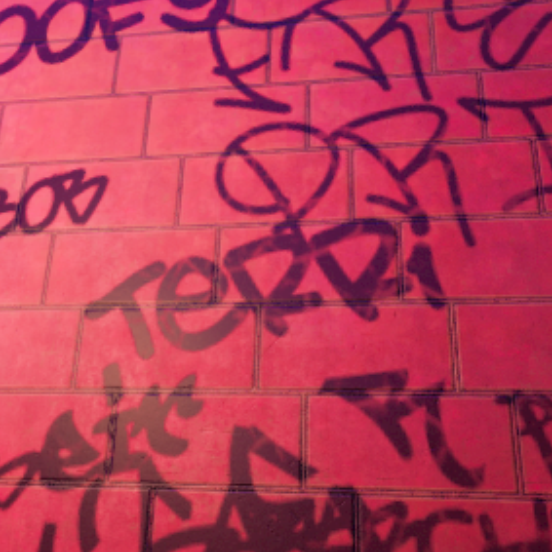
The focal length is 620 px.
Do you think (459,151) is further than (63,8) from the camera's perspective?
No

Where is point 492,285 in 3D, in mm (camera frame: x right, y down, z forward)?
(1110, 79, 3377)

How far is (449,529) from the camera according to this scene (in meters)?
2.80

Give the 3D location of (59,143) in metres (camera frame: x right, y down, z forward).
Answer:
(-1.39, -0.81, 4.06)

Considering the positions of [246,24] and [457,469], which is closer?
[457,469]

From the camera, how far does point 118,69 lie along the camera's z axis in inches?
170

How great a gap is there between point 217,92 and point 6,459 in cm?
256

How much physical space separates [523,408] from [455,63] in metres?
2.15

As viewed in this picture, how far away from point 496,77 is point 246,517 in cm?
293

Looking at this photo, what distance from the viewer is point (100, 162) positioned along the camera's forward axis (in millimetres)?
3956

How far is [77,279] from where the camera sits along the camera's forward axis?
3.57 m

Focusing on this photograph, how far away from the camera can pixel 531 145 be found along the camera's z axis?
149 inches

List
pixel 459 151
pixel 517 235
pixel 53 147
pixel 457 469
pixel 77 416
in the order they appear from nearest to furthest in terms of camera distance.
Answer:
pixel 457 469 → pixel 77 416 → pixel 517 235 → pixel 459 151 → pixel 53 147

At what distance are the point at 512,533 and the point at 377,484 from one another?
2.05 feet

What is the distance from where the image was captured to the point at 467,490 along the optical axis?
9.44 ft

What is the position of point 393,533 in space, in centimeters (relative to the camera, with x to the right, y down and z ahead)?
(54, 121, 280)

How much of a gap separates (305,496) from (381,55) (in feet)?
8.98

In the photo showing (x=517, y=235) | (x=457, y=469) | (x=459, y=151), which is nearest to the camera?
(x=457, y=469)

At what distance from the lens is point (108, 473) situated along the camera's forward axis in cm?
301

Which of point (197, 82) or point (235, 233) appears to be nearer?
point (235, 233)

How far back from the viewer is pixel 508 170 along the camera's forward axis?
146 inches

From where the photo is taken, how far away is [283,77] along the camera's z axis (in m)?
4.16

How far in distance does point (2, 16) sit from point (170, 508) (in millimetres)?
3696
